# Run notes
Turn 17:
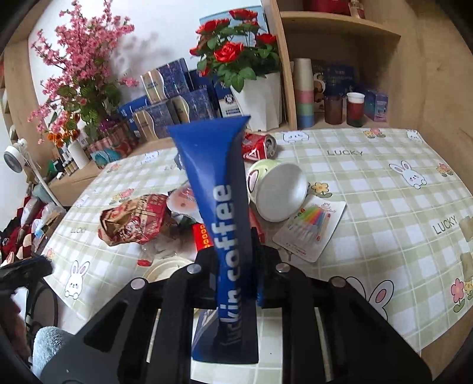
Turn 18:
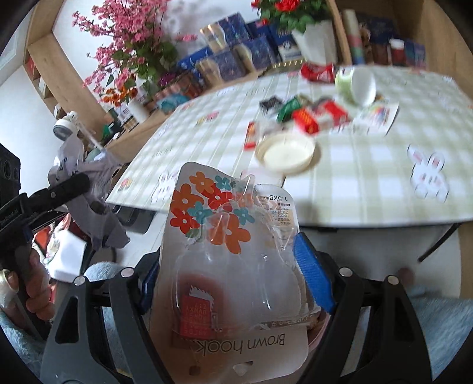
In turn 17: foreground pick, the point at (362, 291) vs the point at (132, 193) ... point at (362, 291)
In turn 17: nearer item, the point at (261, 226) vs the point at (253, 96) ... point at (261, 226)
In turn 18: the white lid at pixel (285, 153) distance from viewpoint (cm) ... 28.1
